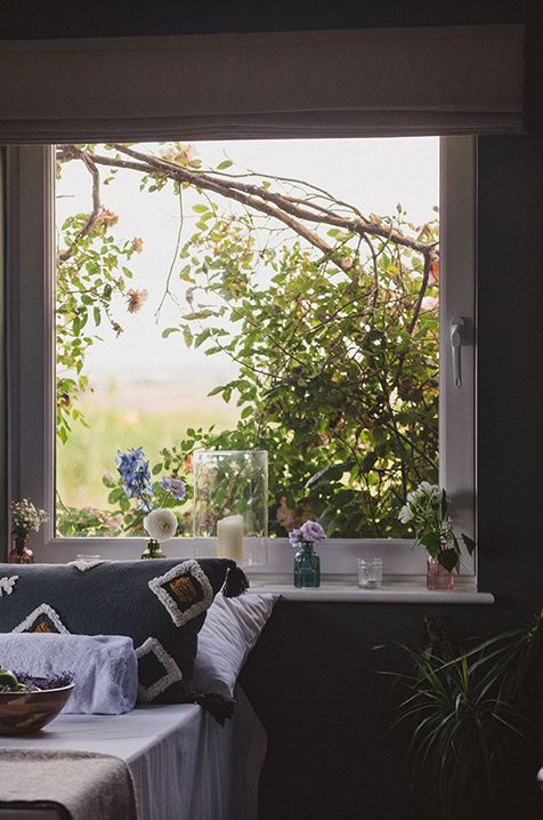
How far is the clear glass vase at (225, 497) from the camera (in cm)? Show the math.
Endpoints: (246, 450), (246, 536)
Real size ~ 26.4 cm
Size in pixels = 536 - 450 = 86 px
Focal length ~ 1180 px
Depth = focal length * real size / size in pixels = 1180 * 26.4 / 86 = 362.2 cm
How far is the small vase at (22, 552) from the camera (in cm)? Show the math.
Endpoints: (8, 555), (33, 555)
Real size ~ 7.7 cm
Size in pixels = 33 - 8 = 25 px
Depth = focal length * real size / size in pixels = 1180 * 7.7 / 25 = 363.4 cm
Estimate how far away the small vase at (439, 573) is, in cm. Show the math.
Endpoints: (431, 558), (431, 591)
Real size ~ 9.6 cm
Size in pixels = 591 - 558 = 33 px
Depth = focal length * real size / size in pixels = 1180 * 9.6 / 33 = 343.3 cm
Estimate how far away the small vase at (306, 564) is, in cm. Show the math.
Endpoints: (307, 541), (306, 588)
Real size ~ 14.0 cm
Size in pixels = sqrt((307 - 306)**2 + (588 - 541)**2) = 47 px
Depth = focal length * real size / size in pixels = 1180 * 14.0 / 47 = 351.5 cm
